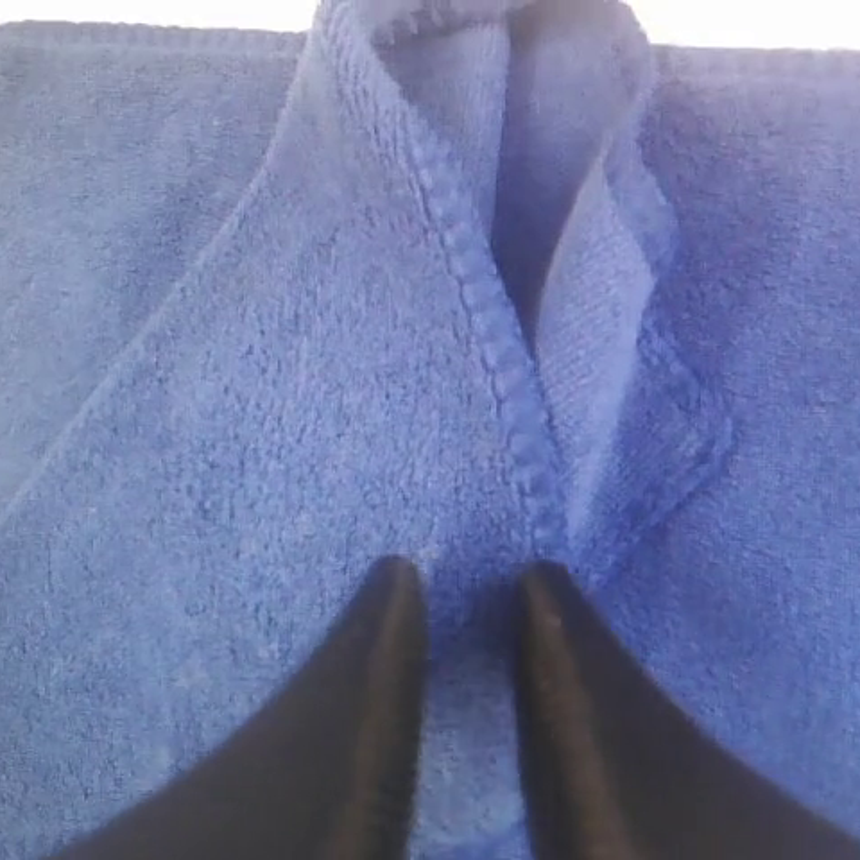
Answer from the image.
Tell me how far the end effector's fingertips are from the blue towel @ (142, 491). roughly 8.1 cm
